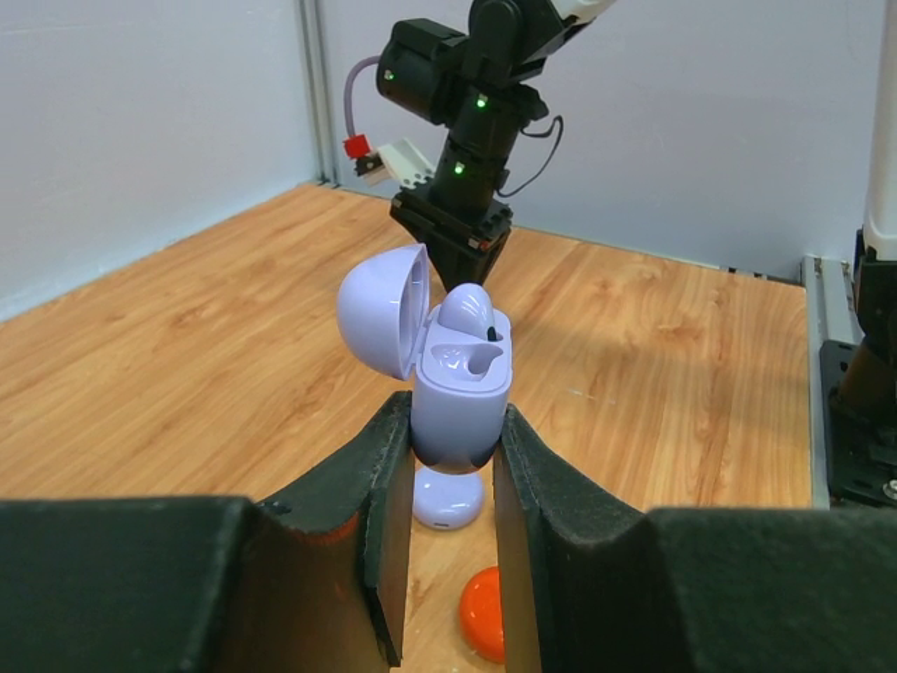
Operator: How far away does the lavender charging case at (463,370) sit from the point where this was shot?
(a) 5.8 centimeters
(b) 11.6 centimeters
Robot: b
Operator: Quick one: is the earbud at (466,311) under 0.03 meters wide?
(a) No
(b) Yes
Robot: b
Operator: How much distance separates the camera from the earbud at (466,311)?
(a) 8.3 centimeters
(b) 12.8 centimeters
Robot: b
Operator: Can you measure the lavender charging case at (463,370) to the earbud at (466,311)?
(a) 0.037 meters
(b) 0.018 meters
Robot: b
